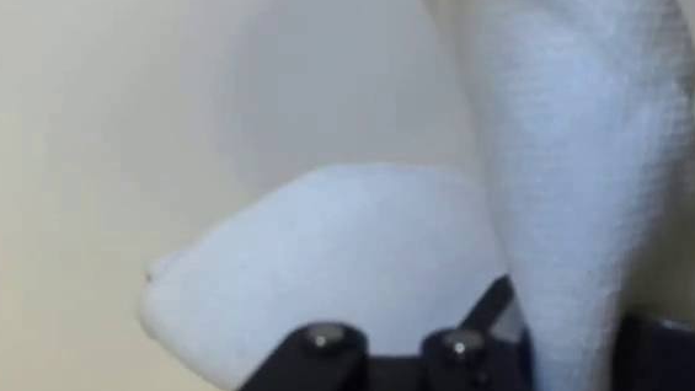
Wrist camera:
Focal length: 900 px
Relative to the camera, pixel (548, 71) sits at a depth of 13.9 cm.
The cloth @ (581, 90) has a depth from the camera of 13.7 cm.
Pixel (438, 94) is at a depth of 33.8 cm.
Weighing pixel (551, 343) against pixel (73, 59) for camera distance, the nearer is pixel (551, 343).
Relative to pixel (533, 349), pixel (10, 357) is further back by 23.8 cm.
The camera is separated from pixel (236, 123) by 34.1 cm.
